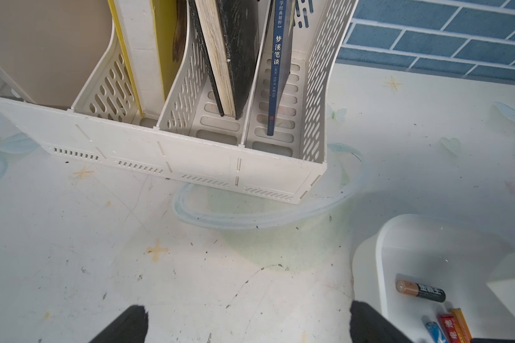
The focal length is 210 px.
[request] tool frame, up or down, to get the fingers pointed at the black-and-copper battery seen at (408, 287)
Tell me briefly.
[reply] It's down.
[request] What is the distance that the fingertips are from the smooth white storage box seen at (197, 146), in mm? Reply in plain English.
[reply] About 150 mm from the smooth white storage box seen at (197, 146).
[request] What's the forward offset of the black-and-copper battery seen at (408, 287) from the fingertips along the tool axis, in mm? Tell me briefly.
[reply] Approximately 103 mm.
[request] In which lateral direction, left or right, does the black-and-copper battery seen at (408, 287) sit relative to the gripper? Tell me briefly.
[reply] Right.
